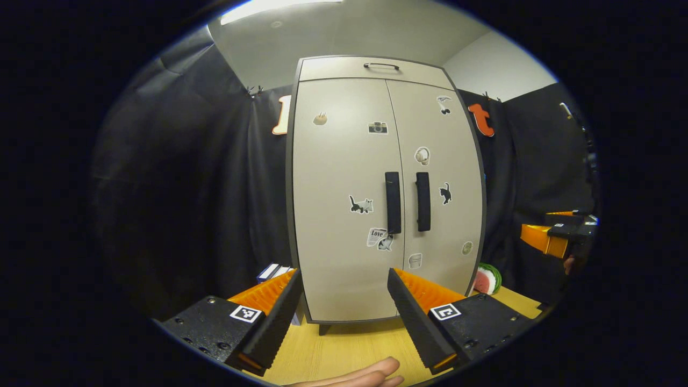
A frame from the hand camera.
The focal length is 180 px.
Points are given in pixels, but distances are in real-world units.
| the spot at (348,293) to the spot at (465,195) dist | 411mm |
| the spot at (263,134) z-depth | 784mm |
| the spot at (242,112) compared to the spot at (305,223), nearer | the spot at (305,223) |
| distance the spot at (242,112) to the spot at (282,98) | 240mm |
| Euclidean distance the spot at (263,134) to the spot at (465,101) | 1211mm |
